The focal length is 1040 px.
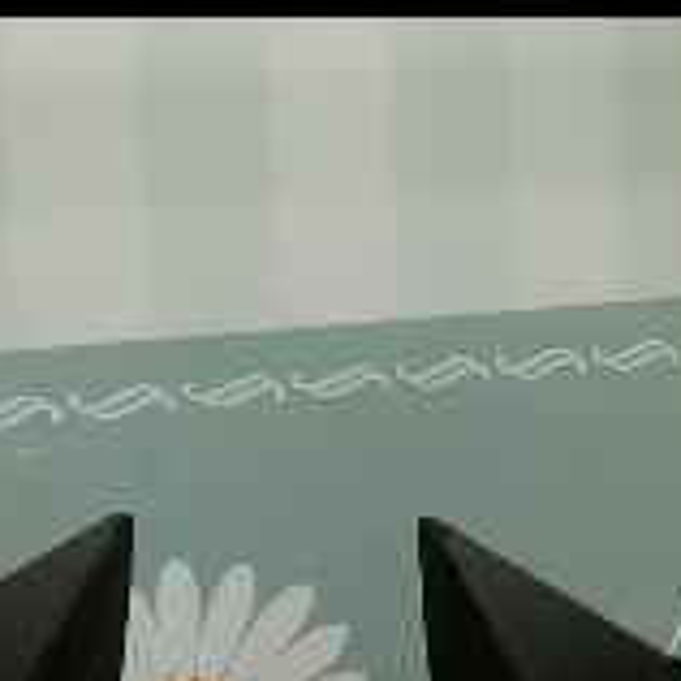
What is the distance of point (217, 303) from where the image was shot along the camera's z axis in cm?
32.5

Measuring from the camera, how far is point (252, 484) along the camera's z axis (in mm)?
333

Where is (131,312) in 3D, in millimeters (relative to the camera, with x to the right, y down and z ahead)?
(-64, -9, 318)

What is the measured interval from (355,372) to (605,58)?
0.133 metres

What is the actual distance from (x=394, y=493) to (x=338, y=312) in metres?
0.064

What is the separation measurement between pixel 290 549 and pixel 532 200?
0.461ft

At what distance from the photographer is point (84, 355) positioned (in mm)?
315

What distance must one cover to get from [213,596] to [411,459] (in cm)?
8.0

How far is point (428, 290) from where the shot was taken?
1.124ft

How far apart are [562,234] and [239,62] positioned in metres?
0.121

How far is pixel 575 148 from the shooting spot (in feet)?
1.155

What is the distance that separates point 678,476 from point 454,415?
0.089 m

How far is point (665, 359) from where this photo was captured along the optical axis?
36.8cm

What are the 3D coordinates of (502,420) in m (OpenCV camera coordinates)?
(0.055, 0.027, 0.354)

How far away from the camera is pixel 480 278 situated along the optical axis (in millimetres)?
347

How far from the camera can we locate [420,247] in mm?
341

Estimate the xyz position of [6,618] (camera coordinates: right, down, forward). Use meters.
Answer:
(-0.029, 0.024, 0.086)

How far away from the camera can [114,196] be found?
0.314 m
